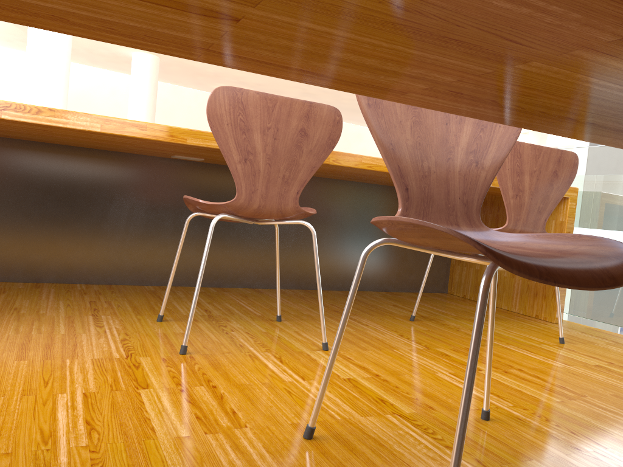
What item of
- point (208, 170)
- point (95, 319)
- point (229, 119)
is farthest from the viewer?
point (208, 170)

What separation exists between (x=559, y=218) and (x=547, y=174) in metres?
0.61

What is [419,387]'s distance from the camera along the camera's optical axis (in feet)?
4.26

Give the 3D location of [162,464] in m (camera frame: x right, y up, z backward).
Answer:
(-0.22, -0.35, -0.81)

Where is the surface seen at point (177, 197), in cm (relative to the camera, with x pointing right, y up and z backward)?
(-58, 16, -235)

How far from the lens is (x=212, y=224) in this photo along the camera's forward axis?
141cm

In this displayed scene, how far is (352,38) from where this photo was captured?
1.57 ft

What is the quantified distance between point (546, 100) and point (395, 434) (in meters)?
0.66

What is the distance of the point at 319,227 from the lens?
105 inches

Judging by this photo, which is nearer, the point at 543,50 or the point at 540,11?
the point at 540,11

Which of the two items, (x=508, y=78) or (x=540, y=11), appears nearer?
(x=540, y=11)

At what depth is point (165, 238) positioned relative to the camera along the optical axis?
2.35 metres

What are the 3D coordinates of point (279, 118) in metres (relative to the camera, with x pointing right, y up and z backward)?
(-0.08, 0.31, -1.43)

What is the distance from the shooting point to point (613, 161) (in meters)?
2.33

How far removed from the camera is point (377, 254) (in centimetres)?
281

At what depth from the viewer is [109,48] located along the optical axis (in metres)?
8.50

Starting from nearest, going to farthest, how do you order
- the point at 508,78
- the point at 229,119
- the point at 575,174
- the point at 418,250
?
the point at 508,78 → the point at 418,250 → the point at 229,119 → the point at 575,174

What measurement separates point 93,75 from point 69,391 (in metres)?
9.95

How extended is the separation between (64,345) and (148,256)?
0.99 metres

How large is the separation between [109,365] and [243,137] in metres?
0.65

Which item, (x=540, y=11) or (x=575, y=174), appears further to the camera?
(x=575, y=174)

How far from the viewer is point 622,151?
2.29 metres

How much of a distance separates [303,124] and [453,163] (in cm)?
57
